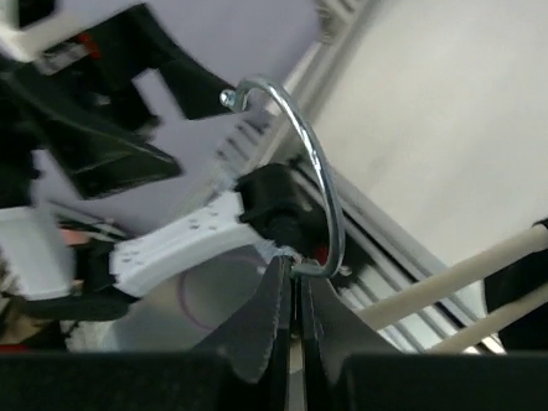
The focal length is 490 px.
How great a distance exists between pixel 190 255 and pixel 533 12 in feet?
1.745

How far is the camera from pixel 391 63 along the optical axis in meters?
0.717

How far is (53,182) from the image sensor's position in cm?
80.4

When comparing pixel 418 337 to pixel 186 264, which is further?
pixel 186 264

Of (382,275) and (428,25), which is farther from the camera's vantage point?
(428,25)

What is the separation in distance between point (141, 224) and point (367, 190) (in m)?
0.467

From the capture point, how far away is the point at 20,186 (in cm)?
46.1

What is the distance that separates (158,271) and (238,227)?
0.125m

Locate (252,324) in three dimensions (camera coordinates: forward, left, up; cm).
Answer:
(9.1, 0.4, -2.2)

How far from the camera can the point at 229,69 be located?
0.821 metres

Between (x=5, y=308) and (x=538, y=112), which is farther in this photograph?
(x=5, y=308)

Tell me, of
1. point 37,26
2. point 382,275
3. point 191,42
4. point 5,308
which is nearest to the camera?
point 37,26

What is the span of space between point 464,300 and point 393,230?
0.424 feet

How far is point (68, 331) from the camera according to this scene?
104.4 cm

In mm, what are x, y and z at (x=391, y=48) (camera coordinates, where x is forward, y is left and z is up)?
(728, -178, 239)

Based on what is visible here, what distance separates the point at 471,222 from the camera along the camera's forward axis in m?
0.547

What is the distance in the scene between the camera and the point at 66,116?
32.6 cm

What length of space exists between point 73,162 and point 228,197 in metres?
0.273

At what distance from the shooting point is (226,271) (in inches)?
31.22

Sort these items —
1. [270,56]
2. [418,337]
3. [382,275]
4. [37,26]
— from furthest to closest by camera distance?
[270,56] > [382,275] > [418,337] > [37,26]

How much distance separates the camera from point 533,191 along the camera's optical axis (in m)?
0.512

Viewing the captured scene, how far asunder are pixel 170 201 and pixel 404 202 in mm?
483

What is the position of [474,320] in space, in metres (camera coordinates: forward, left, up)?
(0.509, -0.215, -0.123)
